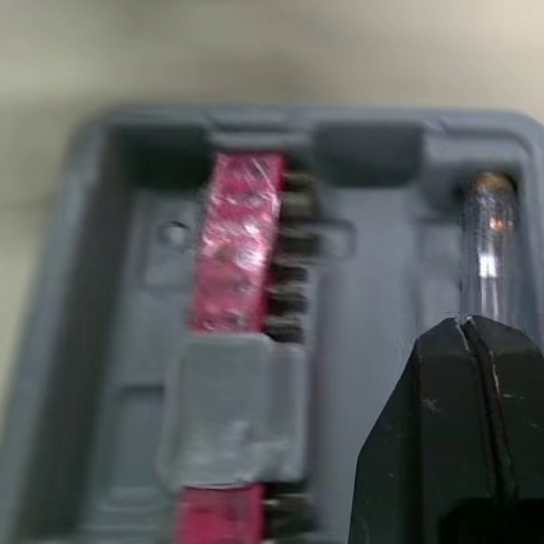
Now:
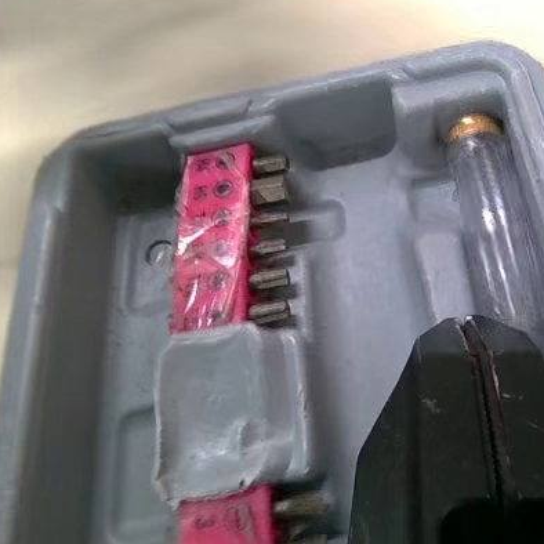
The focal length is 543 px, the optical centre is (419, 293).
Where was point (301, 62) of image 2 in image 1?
[335, 68]
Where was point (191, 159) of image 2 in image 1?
[223, 157]
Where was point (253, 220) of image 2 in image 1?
[277, 232]
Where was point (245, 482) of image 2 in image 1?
[241, 478]
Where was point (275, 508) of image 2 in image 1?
[265, 504]
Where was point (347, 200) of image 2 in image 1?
[362, 224]
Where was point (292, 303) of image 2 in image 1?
[301, 317]
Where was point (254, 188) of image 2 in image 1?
[282, 201]
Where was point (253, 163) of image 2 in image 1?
[283, 175]
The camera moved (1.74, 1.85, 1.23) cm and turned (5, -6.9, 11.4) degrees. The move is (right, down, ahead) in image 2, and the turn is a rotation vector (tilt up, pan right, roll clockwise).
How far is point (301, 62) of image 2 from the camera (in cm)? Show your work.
Same point in image 1: (335, 68)
Lens distortion: small
Without the rotation = (335, 68) rotated by (-5, 6.9, -11.4) degrees = (366, 138)
Parallax in y = 138 - 62 = 76 px
Pixels from centre = 138 - 293 = -155 px
Depth = (focal length * move down - pixels from centre * move ahead) / parallax = (543 * 1.85 - (-155) * 1.23) / 76 = (1004.55 - (-190.65)) / 76 = 1195.2 / 76 = 15.7 cm
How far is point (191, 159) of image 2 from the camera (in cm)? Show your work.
Same point in image 1: (223, 157)
Lens distortion: small
Without the rotation = (223, 157) rotated by (-5, 6.9, -11.4) degrees = (279, 243)
Parallax in x = 279 - 191 = 88 px
Pixels from centre = 279 - 419 = -140 px
Depth = (focal length * move right - pixels from centre * move ahead) / parallax = (543 * 1.74 - (-140) * 1.23) / 88 = (944.82 - (-172.2)) / 88 = 1117.02 / 88 = 12.7 cm
